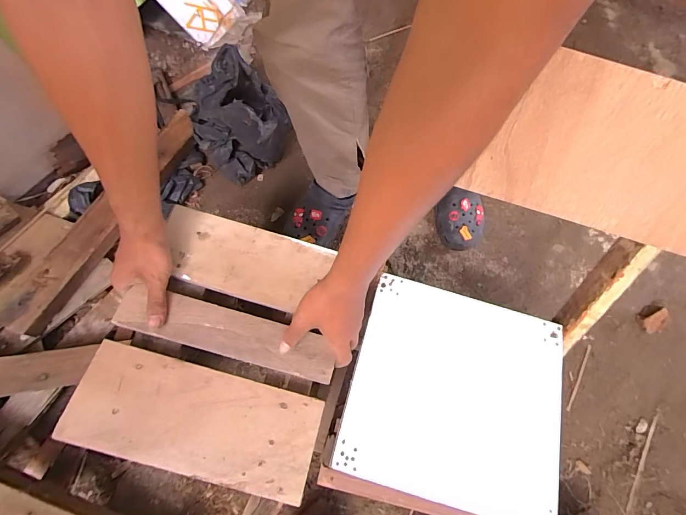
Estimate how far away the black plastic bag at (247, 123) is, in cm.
79.8
